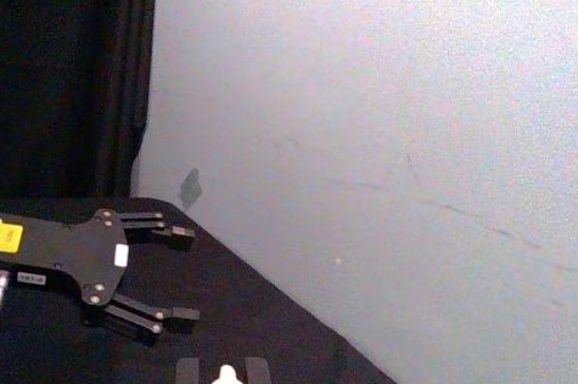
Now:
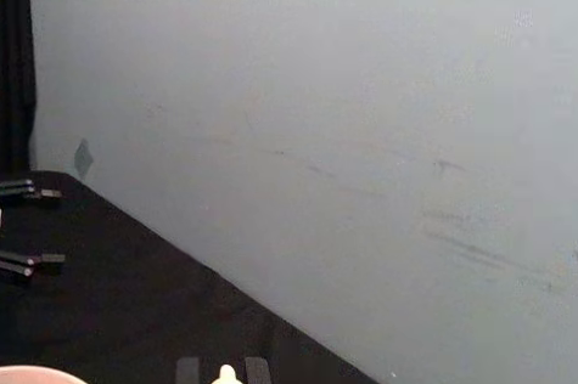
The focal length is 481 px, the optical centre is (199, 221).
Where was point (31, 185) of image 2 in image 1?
[160, 219]
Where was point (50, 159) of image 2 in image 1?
[153, 186]
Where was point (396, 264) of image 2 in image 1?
out of view
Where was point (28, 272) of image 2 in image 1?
[157, 329]
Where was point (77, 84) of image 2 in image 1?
[194, 110]
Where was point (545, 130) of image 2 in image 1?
out of view
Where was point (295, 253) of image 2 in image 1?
[460, 333]
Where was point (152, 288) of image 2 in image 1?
[271, 350]
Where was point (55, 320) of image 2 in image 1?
[162, 376]
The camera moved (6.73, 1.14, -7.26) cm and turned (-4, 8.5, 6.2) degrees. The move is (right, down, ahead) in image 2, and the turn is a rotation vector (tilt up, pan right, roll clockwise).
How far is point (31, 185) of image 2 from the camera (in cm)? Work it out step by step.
Same point in image 1: (160, 219)
Lens distortion: small
With the camera's turn undone = (160, 219) rotated by (4, -8.5, -6.2) degrees = (85, 193)
Disparity in x = 85 - 31 = 54 px
Pixels from centre = 85 - 199 = -114 px
Depth = (focal length * move right - pixels from centre * move ahead) / disparity = (481 * 6.73 - (-114) * (-7.26)) / 54 = (3237.13 - 827.64) / 54 = 2409.49 / 54 = 44.6 cm
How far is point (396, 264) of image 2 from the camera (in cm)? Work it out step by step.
Same point in image 1: out of view, so can't triangulate
Depth by eye: about 43.6 cm
